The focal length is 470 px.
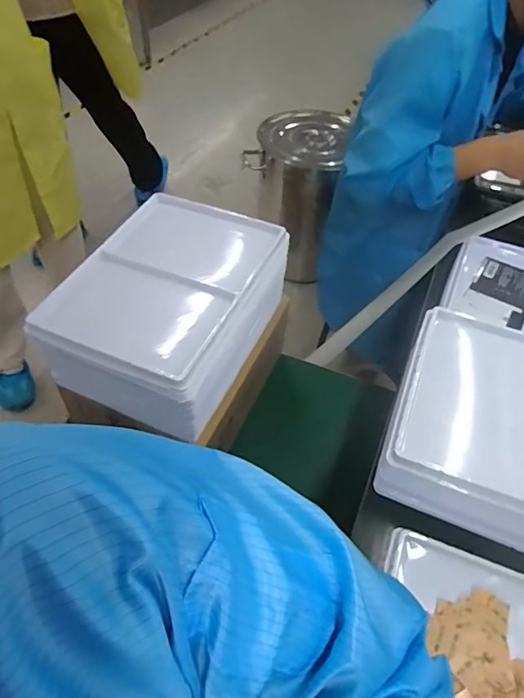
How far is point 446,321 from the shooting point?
0.626 m

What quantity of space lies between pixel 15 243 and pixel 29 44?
16.67 inches

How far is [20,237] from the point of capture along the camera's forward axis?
1.082m

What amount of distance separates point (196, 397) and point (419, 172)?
0.574 m

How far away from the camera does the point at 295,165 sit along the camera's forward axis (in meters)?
1.589

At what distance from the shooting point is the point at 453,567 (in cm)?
53.2

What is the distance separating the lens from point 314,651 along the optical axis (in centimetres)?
28.2

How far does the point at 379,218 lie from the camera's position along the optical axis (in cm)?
95.5

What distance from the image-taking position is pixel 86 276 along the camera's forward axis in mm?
674

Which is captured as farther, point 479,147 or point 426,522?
point 479,147

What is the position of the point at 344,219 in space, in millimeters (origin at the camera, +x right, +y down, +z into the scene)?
(177, -279, 1012)

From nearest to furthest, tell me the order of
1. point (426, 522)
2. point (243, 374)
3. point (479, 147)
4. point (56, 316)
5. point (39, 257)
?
1. point (426, 522)
2. point (56, 316)
3. point (243, 374)
4. point (479, 147)
5. point (39, 257)

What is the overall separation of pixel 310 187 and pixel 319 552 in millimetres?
1498

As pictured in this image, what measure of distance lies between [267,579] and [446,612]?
1.089 ft

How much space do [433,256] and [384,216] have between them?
128 mm

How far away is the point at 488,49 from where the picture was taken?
741 mm

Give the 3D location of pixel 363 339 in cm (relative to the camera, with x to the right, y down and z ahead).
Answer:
(24.6, -2.3, 113.6)

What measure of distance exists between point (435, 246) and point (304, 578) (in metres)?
0.787

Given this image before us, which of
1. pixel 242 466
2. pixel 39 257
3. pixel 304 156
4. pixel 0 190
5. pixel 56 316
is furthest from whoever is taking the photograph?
pixel 39 257

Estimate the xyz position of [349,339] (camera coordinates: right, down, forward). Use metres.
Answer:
(0.191, -0.020, 1.020)

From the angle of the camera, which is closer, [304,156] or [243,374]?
[243,374]

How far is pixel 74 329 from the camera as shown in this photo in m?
0.638
